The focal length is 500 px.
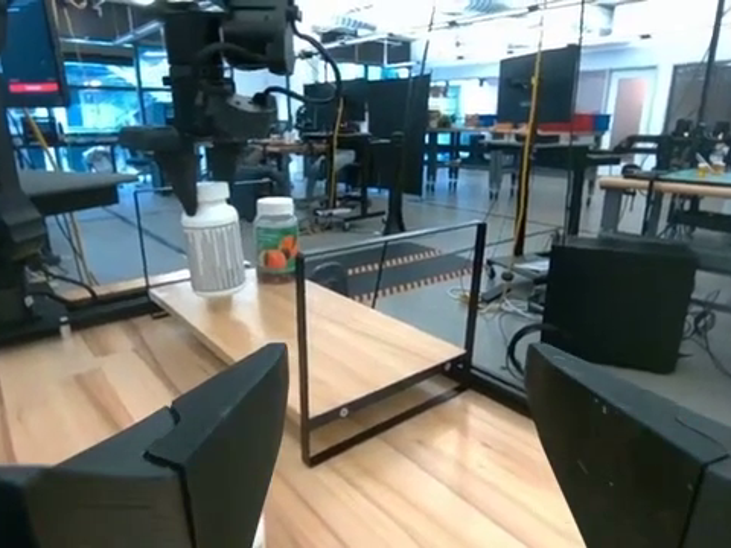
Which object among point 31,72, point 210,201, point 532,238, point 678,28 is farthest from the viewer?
point 678,28

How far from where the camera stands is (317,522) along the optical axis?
34.5 cm

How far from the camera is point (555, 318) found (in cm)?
226.9

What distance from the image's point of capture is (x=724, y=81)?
3.466 m

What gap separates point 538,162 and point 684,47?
2107 mm

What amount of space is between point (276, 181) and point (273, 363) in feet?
14.214

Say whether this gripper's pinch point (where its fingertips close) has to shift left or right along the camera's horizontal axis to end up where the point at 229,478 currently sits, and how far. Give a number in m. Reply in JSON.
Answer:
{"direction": "left", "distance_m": 0.031}

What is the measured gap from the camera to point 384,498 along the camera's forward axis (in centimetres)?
36.8

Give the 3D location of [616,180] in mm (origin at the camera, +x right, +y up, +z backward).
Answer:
(1280, 478, -2511)

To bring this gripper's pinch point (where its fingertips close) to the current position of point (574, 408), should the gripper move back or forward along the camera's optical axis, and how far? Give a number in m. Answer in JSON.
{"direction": "back", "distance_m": 0.023}

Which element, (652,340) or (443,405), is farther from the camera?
(652,340)

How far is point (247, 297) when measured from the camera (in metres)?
0.656

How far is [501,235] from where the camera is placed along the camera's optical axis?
11.985 ft

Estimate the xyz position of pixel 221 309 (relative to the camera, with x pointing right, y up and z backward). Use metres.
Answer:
(-0.178, -0.044, -0.613)

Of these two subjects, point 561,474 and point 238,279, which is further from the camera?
point 238,279

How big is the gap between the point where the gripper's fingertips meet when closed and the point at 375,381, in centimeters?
34.4

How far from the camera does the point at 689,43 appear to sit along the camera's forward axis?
3.865m

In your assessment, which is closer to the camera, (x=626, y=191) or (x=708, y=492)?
(x=708, y=492)

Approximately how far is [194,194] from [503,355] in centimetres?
199.4

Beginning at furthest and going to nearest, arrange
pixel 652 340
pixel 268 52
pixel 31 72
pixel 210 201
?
pixel 652 340 → pixel 31 72 → pixel 210 201 → pixel 268 52

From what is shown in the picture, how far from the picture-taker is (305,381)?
38.1 cm

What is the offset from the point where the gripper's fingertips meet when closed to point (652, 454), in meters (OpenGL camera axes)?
(0.029, -0.005, 0.042)

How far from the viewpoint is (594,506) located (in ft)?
0.264

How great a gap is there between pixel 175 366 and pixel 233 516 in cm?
53.4

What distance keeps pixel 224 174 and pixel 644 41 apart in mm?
4617

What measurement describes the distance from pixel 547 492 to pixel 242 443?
367 mm

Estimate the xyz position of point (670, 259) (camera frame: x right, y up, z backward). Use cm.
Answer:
(126.5, 6.0, -203.0)
